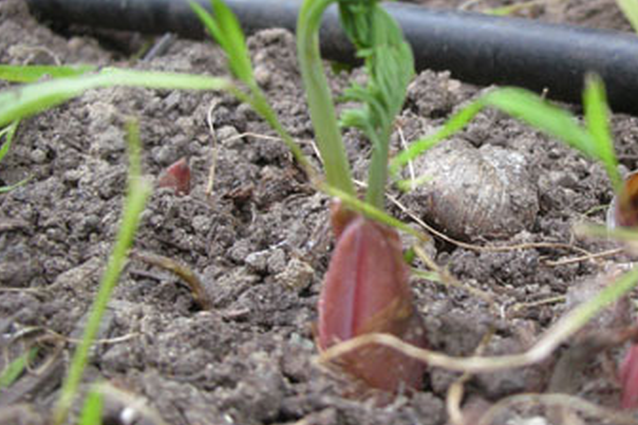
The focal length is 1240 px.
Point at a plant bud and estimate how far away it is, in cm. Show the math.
Pixel: (371, 302)
Edges: (352, 215), (388, 389)
Span in the image = √((388 − 352)² + (389 − 215)²) = 178 px
Physical span ≈ 3.2 cm
Depth = focal length × physical span / span in the image = 1240 × 3.2 / 178 = 22.3 cm
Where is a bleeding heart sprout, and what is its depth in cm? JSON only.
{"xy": [376, 110], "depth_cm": 21.2}
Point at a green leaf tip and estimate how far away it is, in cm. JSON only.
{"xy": [369, 29], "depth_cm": 21.5}
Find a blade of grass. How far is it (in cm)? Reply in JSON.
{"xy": [637, 19], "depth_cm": 19.5}
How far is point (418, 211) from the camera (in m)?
0.293
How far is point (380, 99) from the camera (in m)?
0.211
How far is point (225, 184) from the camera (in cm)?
31.0
